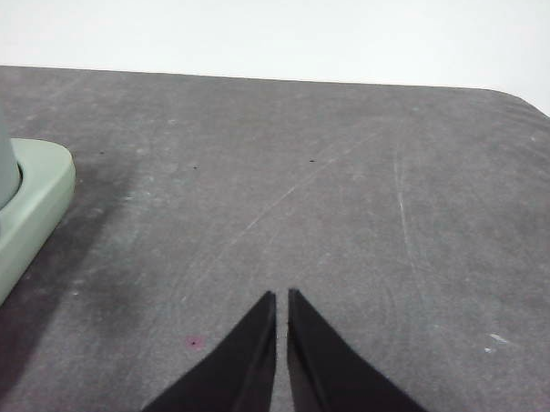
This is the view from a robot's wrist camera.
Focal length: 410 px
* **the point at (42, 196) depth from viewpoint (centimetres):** 27
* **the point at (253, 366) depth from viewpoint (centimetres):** 8
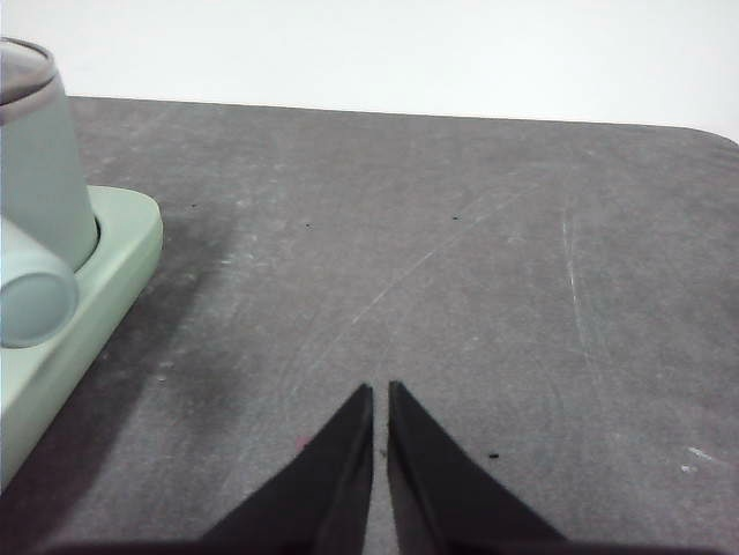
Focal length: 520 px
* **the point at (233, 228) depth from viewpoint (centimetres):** 42
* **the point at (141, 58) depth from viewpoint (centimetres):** 66
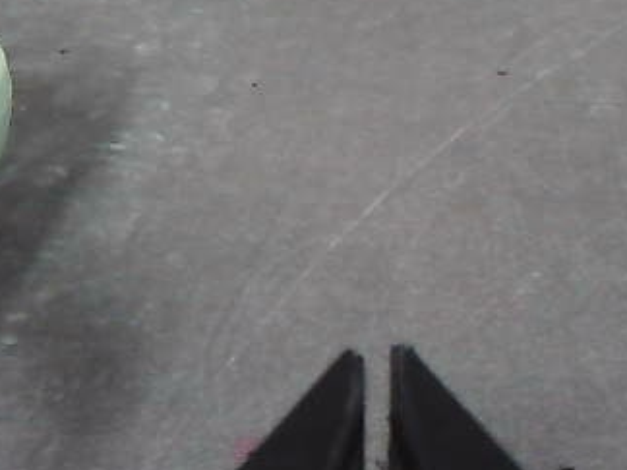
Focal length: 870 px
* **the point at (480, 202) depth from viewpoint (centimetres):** 35
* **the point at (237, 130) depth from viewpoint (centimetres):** 39
